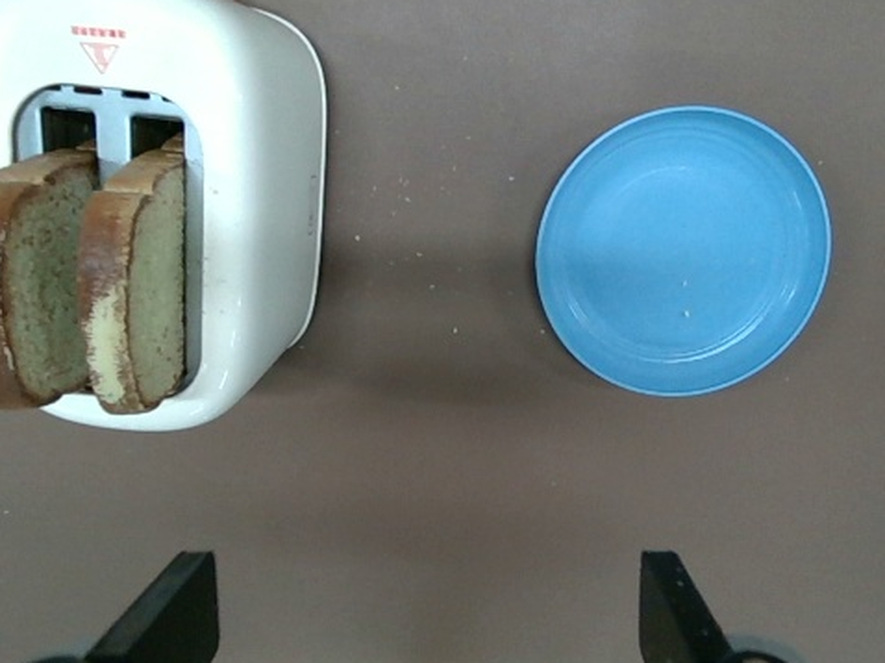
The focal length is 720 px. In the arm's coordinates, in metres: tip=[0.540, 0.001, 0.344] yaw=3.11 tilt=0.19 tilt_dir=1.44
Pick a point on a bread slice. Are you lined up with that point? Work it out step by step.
Bread slice: at (15, 232)
Going straight down, the gripper lands at: (470, 246)
Error right in the picture ≈ -0.172 m
Error up in the picture ≈ 0.055 m
Picture right, in the arm's axes = (cos(yaw), sin(yaw)) = (cos(3.11), sin(3.11)) = (-1.000, 0.032)
Picture up, in the arm's axes = (-sin(yaw), cos(yaw)) = (-0.032, -1.000)
Move = error right * picture right + error up * picture up = -0.172 * (-1.000, 0.032) + 0.055 * (-0.032, -1.000) = (0.170, -0.061) m
Target = tip + move = (0.540, 0.001) + (0.170, -0.061) = (0.710, -0.060) m
Distance to move = sqrt(0.170^2 + (-0.061)^2) = 0.181 m
Lined up (within 0.02 m)? 0.181 >= 0.02, so no
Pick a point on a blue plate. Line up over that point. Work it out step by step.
Blue plate: at (685, 239)
Going straight down, the gripper lands at: (470, 246)
Error right in the picture ≈ 0.150 m
Error up in the picture ≈ 0.004 m
Picture right, in the arm's axes = (cos(yaw), sin(yaw)) = (cos(3.11), sin(3.11)) = (-1.000, 0.032)
Picture up, in the arm's axes = (-sin(yaw), cos(yaw)) = (-0.032, -1.000)
Move = error right * picture right + error up * picture up = 0.150 * (-1.000, 0.032) + 0.004 * (-0.032, -1.000) = (-0.150, 0.001) m
Target = tip + move = (0.540, 0.001) + (-0.150, 0.001) = (0.390, 0.002) m
Distance to move = sqrt((-0.150)^2 + 0.001^2) = 0.150 m
Lined up before the move (within 0.02 m)? 0.150 >= 0.02, so no
